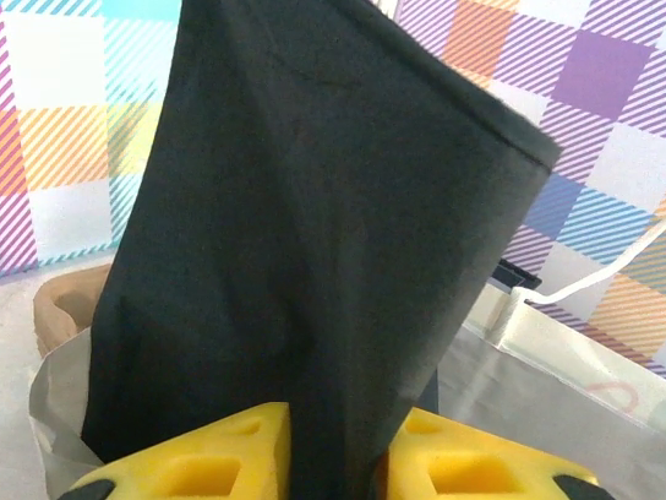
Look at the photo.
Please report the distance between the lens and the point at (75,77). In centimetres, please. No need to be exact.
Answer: 48 centimetres
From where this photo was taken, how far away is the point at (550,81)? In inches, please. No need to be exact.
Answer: 25 inches
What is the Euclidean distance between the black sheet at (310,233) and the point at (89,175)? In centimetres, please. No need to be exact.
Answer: 55 centimetres
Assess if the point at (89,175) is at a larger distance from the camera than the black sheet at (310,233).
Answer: Yes
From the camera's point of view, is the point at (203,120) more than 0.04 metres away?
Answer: Yes
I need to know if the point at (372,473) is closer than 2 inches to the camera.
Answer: No
